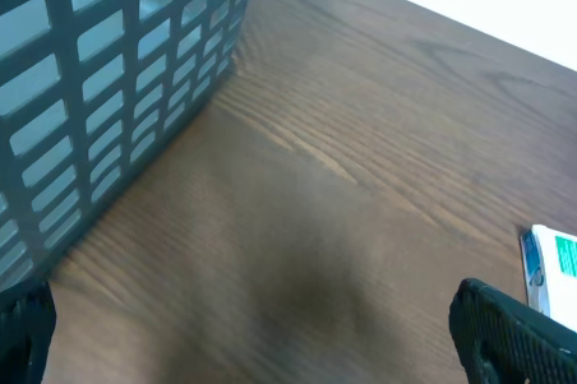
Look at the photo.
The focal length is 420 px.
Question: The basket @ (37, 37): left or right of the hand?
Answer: Left.

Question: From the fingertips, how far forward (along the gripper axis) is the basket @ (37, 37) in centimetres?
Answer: Around 6.4 centimetres.

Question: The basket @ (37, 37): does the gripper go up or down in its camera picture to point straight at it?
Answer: Up.

